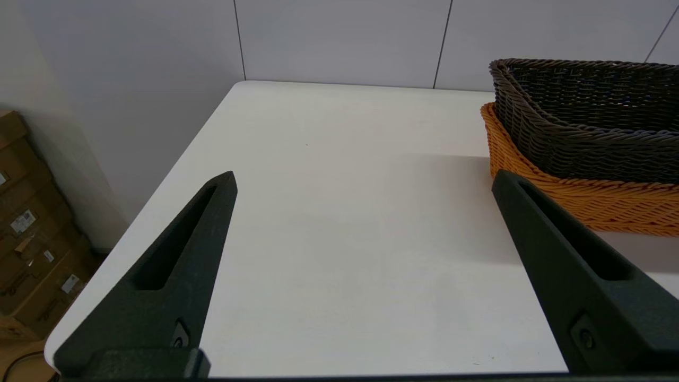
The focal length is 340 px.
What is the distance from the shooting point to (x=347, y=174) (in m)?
0.48

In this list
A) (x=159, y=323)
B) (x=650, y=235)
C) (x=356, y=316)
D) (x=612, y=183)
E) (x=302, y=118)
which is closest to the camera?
(x=159, y=323)

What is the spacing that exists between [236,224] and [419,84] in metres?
0.51

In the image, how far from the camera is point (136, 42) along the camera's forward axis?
24.90 inches

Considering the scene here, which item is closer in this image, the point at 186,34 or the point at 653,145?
the point at 653,145

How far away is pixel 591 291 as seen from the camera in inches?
2.98

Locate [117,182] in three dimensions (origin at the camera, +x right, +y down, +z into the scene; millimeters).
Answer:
(-563, -32, 841)

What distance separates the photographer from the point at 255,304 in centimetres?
31.7

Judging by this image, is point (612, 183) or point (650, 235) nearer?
point (612, 183)

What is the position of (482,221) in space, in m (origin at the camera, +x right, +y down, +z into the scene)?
(0.172, 0.032, 0.425)

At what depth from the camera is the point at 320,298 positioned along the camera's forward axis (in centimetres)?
32.7

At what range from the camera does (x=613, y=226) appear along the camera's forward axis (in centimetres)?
40.5

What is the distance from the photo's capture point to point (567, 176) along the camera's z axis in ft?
1.19

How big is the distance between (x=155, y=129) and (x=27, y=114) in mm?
260

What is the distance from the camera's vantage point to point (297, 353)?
0.28 metres

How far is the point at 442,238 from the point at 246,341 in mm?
236

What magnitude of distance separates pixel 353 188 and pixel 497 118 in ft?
0.68
